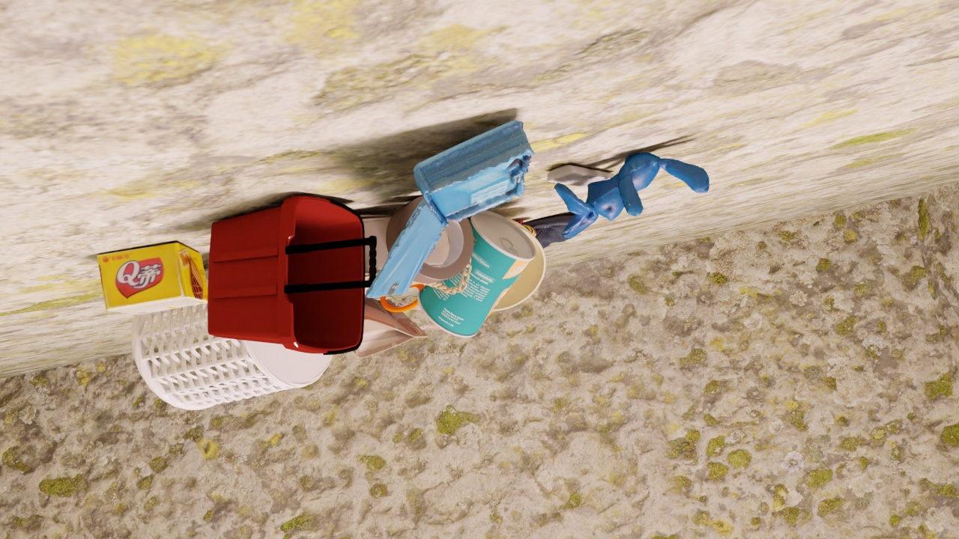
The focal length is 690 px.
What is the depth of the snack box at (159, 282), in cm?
75.7
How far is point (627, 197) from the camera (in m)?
0.71
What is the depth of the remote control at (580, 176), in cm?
78.8
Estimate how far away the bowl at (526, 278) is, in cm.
101.7
